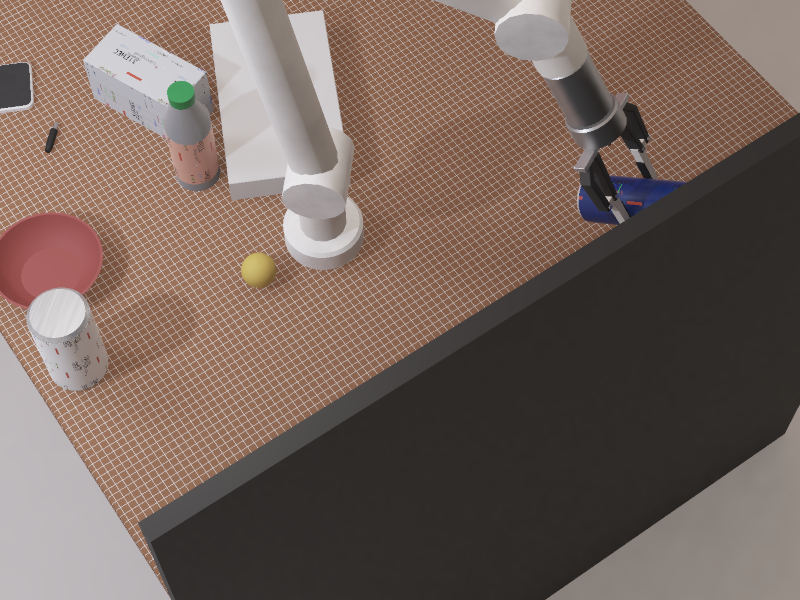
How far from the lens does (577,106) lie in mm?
1522

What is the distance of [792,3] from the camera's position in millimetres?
2785

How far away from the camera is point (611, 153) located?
183.8 centimetres

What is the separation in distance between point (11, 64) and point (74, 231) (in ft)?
0.89

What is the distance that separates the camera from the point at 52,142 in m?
1.84

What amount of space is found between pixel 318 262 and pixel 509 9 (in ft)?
1.43

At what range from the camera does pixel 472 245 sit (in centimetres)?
177.7

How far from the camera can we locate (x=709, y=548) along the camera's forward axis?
2283mm

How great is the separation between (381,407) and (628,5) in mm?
849

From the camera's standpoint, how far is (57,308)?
1.60 metres

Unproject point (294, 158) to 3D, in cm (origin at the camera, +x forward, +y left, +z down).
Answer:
(160.0, 11.0, -14.7)

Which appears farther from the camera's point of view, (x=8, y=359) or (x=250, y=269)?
(x=8, y=359)

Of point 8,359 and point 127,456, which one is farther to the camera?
point 8,359

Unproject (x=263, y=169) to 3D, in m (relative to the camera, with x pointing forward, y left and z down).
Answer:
(1.787, 0.159, -0.152)

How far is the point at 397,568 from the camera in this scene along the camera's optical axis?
1.69 m

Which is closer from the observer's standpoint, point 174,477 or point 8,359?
point 174,477

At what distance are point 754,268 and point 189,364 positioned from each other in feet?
2.05
